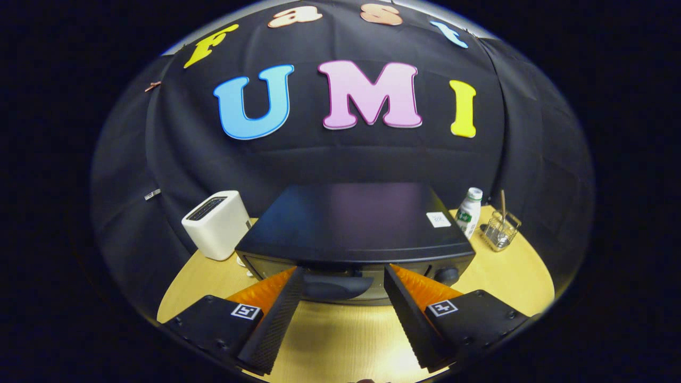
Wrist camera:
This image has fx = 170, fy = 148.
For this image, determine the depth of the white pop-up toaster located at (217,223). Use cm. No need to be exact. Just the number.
36
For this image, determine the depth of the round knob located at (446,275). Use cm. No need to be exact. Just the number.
16
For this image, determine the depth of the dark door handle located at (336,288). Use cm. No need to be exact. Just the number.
15
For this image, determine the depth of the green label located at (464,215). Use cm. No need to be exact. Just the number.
26
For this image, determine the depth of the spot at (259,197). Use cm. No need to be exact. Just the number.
70
